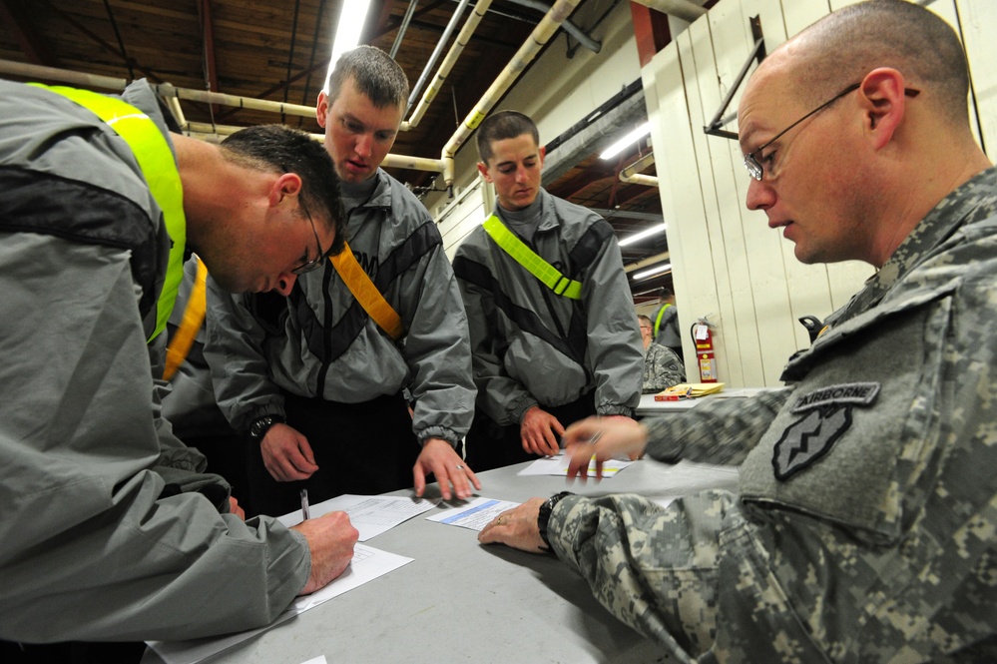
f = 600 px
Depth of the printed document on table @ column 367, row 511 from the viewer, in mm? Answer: Approx. 981 mm
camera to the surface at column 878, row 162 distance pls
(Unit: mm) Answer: Approx. 672 mm
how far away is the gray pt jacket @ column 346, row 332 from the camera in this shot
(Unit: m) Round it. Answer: Approx. 1.17 m
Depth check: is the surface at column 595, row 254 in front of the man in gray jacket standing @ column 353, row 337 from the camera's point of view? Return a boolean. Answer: False
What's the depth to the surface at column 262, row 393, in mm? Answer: Approx. 1184 mm
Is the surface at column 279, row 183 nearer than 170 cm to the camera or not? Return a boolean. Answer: True
